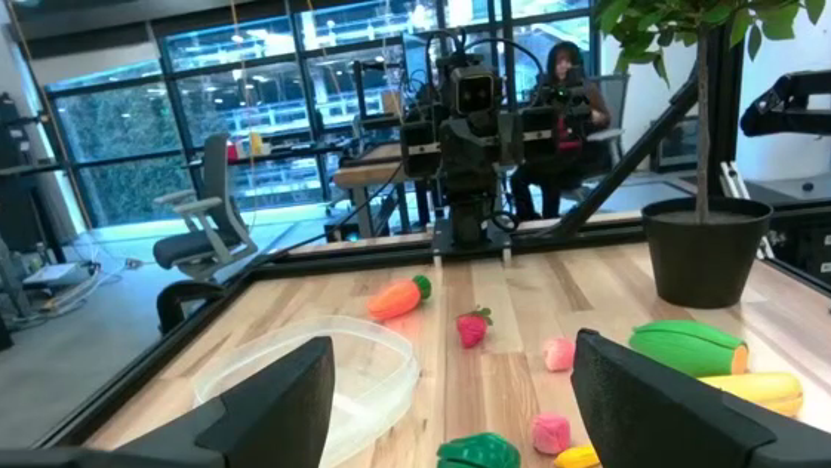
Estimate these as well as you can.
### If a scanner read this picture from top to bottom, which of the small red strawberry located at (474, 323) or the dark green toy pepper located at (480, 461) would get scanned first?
the small red strawberry

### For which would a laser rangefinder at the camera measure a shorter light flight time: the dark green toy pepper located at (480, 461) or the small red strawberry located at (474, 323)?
the dark green toy pepper

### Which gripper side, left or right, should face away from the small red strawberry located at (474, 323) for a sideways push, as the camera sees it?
left

